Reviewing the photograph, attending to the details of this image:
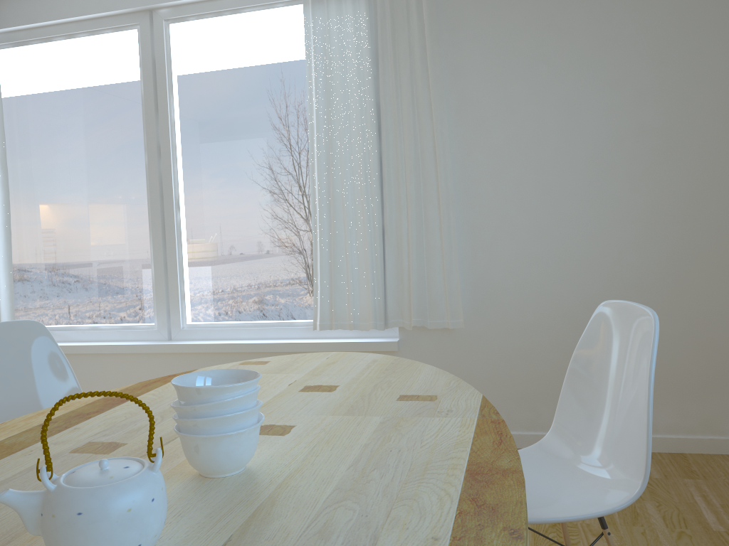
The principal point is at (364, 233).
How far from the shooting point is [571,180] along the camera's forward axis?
3.04 meters

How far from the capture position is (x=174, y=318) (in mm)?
3637

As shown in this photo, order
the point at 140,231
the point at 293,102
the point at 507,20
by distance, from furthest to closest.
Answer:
1. the point at 140,231
2. the point at 293,102
3. the point at 507,20

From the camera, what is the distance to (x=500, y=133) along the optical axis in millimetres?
3113

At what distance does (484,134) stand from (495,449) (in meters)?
2.25

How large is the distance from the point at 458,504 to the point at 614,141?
2484 millimetres

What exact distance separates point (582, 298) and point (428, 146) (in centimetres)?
105

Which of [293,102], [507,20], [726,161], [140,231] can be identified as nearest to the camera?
[726,161]

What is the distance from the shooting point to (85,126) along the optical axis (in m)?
3.79

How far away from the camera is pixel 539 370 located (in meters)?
3.09

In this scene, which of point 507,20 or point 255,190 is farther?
point 255,190

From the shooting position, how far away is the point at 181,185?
144 inches

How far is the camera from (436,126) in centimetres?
311

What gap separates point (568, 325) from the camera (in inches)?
120

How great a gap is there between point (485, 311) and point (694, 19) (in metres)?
1.67

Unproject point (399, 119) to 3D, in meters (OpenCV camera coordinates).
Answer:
(0.17, -0.57, 3.16)

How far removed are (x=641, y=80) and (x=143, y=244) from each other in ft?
9.26

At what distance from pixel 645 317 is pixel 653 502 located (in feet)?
4.32

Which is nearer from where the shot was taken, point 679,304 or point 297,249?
point 679,304

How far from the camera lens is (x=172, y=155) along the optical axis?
11.9 feet

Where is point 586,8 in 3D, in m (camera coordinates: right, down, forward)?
(1.06, -1.08, 3.01)

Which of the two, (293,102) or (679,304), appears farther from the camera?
(293,102)

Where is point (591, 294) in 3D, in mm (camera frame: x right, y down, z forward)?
(1092, 295, 3024)
